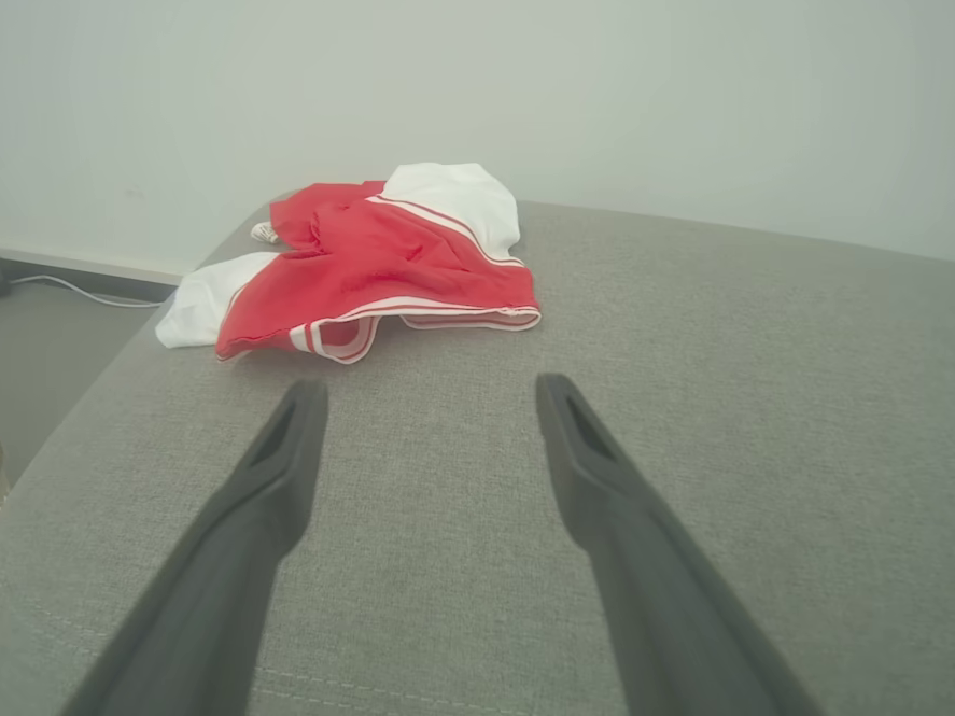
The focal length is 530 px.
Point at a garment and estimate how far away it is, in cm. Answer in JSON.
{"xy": [378, 263], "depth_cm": 32.6}
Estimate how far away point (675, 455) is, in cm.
28.9
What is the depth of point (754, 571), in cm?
24.8
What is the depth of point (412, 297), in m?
0.32
